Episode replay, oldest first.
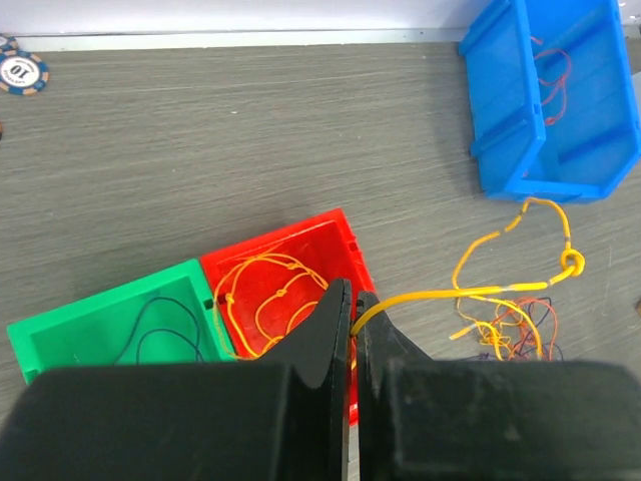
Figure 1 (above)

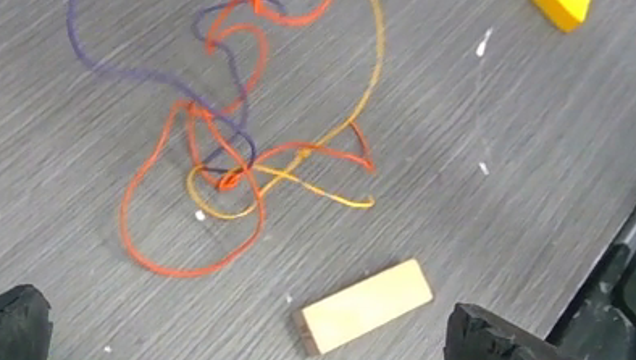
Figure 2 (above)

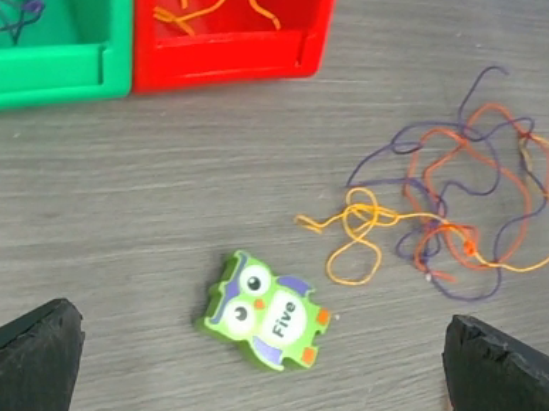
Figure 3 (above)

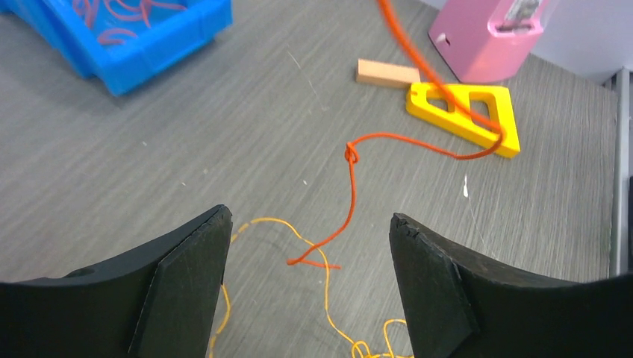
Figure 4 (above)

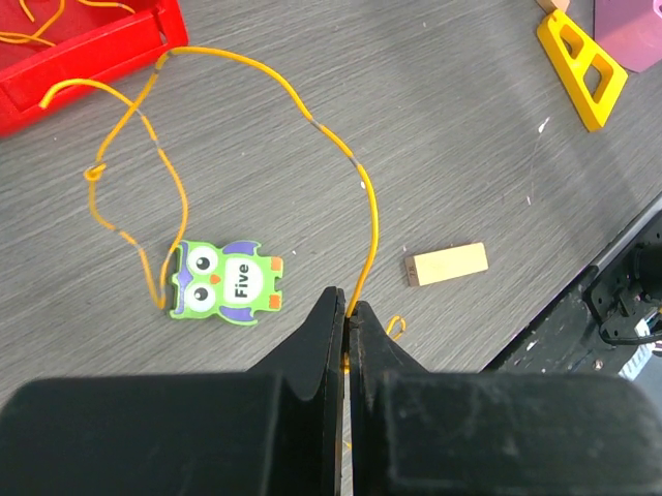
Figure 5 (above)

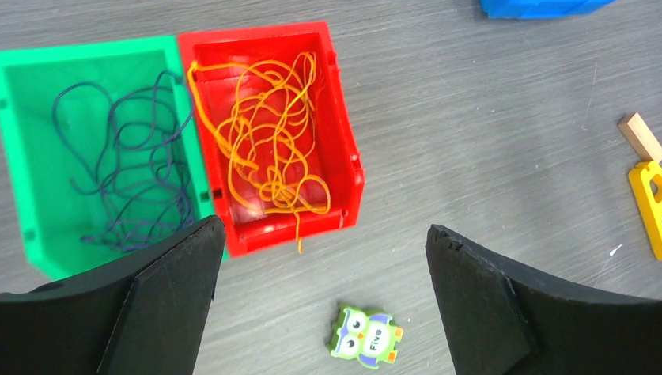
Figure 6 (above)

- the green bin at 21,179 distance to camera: 224 millimetres.
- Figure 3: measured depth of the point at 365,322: 389 millimetres.
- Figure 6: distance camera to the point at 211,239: 132 millimetres.
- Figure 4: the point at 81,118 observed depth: 302 millimetres.
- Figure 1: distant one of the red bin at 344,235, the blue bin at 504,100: The blue bin.
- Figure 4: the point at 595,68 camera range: 495 millimetres.
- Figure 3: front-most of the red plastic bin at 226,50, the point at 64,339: The point at 64,339.
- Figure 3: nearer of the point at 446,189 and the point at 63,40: The point at 63,40.
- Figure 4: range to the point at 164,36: 299 millimetres.
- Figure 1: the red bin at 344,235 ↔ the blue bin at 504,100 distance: 250 millimetres.
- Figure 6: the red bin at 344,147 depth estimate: 288 millimetres.
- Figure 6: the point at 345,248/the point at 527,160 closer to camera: The point at 345,248.
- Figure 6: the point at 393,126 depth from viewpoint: 381 millimetres.
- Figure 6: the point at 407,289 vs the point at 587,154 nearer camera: The point at 407,289.
